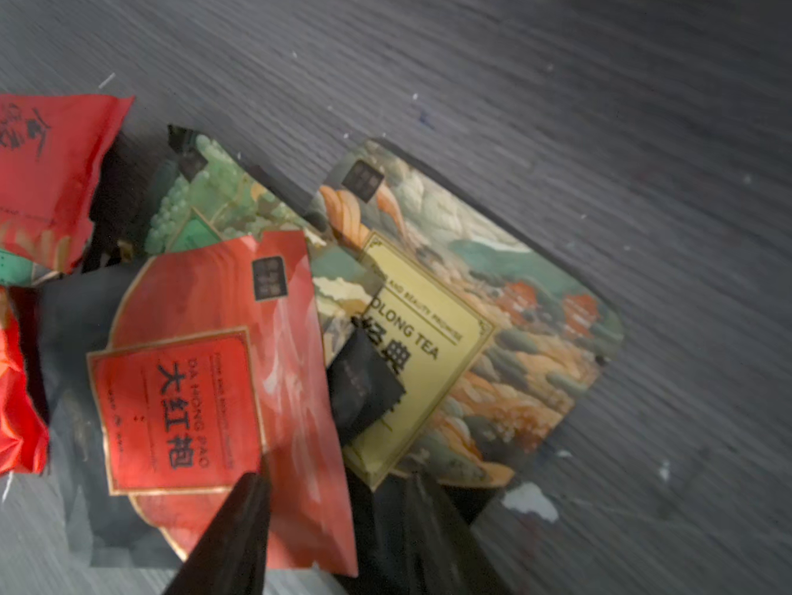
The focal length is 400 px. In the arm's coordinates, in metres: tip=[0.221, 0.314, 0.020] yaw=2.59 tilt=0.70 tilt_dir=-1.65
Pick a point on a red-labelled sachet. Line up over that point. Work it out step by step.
Red-labelled sachet: pixel (9, 169)
Going straight down, the gripper lands at: (350, 490)
Gap right in the picture ≈ -0.111 m
Gap up in the picture ≈ 0.082 m
Picture right, in the arm's axes = (cos(yaw), sin(yaw)) = (cos(2.59), sin(2.59)) = (-0.852, 0.524)
Picture up, in the arm's axes = (-sin(yaw), cos(yaw)) = (-0.524, -0.852)
Move = gap right × picture right + gap up × picture up = -0.111 × (-0.852, 0.524) + 0.082 × (-0.524, -0.852) = (0.052, -0.128) m
New position = tip + move = (0.221, 0.314) + (0.052, -0.128) = (0.273, 0.186) m
Distance to move = √(0.052² + (-0.128)²) = 0.138 m
Lined up before the move (within 0.02 m)? 0.138 ≥ 0.02, so no
